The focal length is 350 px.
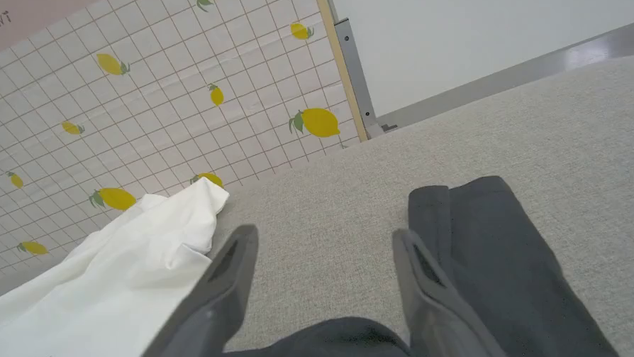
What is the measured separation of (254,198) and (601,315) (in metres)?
0.29

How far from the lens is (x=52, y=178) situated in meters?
0.91

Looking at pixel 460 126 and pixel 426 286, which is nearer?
pixel 426 286

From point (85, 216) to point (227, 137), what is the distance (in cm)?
49.6

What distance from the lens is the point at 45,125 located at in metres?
0.83

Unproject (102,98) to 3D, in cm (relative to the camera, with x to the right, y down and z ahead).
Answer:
(-50.0, -18.7, 81.5)

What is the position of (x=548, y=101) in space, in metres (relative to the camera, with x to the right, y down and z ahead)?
(0.222, -0.074, 0.339)

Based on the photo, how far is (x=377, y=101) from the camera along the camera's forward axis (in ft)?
3.53

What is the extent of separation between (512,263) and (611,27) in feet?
4.02

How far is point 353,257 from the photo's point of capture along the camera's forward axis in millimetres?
240

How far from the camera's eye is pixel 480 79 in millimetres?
1072

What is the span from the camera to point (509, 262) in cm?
19.3

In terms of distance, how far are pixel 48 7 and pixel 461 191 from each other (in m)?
0.88

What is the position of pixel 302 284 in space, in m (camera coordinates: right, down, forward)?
(-0.010, 0.072, 0.233)

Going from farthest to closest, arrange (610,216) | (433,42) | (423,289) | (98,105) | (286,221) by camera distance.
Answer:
(433,42), (98,105), (286,221), (610,216), (423,289)

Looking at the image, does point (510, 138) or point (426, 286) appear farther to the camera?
point (510, 138)

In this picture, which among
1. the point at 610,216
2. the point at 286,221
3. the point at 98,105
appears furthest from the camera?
the point at 98,105

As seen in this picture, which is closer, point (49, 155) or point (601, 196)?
point (601, 196)

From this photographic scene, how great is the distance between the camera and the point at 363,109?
105.8 centimetres

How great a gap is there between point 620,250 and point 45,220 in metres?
1.23

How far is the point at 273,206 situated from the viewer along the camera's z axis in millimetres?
334

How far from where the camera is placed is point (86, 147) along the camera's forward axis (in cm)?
87.3

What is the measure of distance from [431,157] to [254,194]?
0.18m
